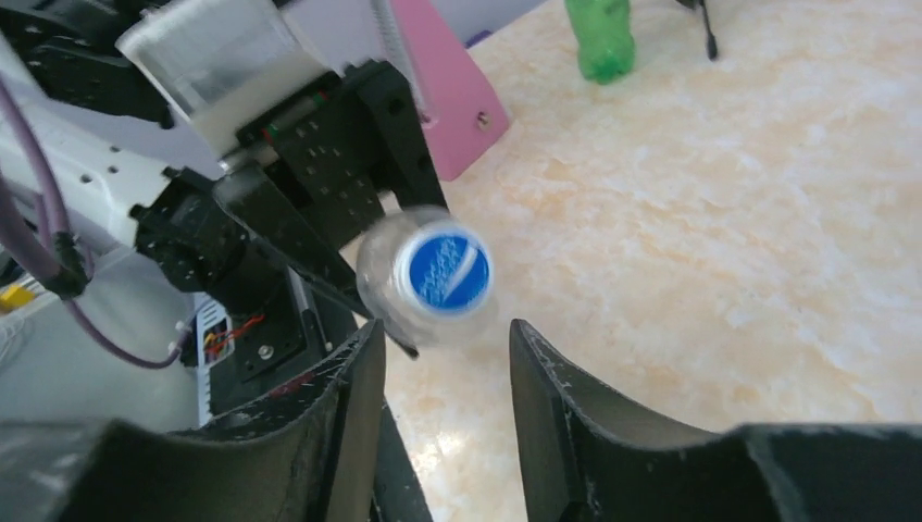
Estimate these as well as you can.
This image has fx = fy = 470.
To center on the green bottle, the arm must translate right.
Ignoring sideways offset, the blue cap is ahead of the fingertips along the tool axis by 0.4 inches.
